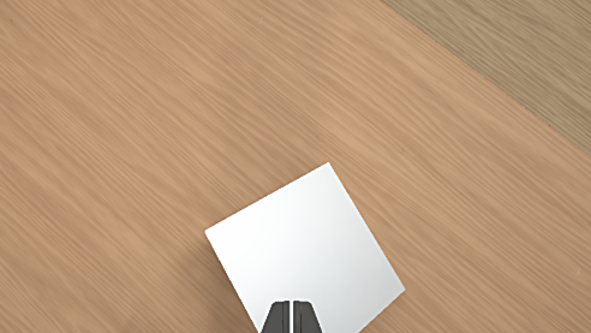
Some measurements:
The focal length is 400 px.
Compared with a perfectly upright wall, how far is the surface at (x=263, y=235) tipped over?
60°
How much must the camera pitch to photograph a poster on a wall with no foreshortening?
85°
